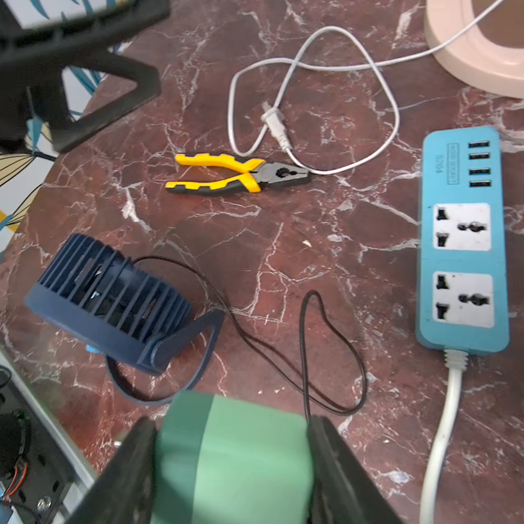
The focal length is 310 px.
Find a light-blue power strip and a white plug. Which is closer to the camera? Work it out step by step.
Light-blue power strip: pixel (461, 268), depth ≈ 21.9 cm
White plug: pixel (271, 117), depth ≈ 34.8 cm
Compare the depths: 21.9 < 34.8
Closer to the camera: light-blue power strip
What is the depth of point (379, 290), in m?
0.265
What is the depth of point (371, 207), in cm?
28.8
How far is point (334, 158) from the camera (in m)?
0.319
